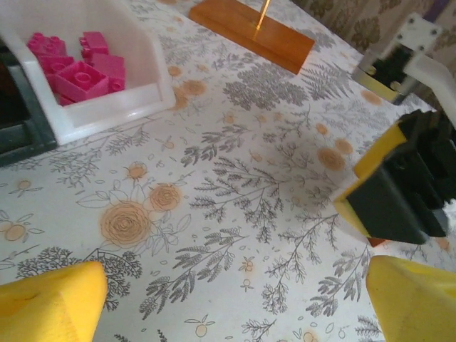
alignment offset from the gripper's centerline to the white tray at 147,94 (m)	0.085 left and 0.021 up
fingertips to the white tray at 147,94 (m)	0.228
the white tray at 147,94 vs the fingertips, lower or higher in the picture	higher
